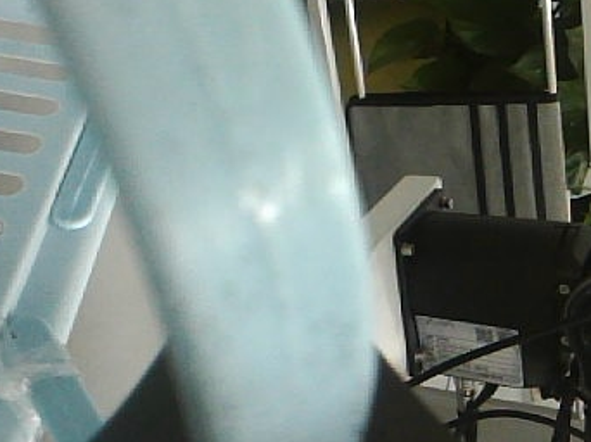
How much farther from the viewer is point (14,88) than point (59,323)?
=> It's 2.1 inches farther away.
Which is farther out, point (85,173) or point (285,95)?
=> Point (85,173) is deeper.
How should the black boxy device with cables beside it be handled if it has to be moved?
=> Switch off its power and free the cables first, then lift it by its body rather than pulling on the wires.
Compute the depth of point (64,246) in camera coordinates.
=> 10.3 inches or so.
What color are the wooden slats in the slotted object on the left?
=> They're light blue plastic, not wood
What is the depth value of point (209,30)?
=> Somewhere near 2.6 inches.
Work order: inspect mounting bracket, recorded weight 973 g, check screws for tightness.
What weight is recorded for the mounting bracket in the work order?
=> The mounting bracket's recorded weight is 973 g.
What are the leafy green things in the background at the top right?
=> Plant leaves
